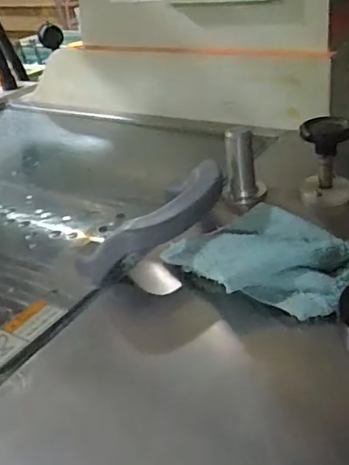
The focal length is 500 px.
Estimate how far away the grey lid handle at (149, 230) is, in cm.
63.8
